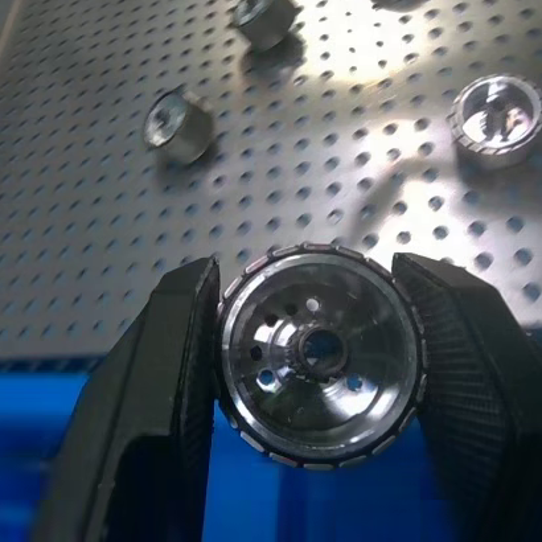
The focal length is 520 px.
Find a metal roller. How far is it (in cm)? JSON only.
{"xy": [320, 357], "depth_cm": 8.8}
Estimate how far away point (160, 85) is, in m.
0.33
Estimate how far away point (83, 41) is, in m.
0.39
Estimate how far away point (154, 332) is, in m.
0.07
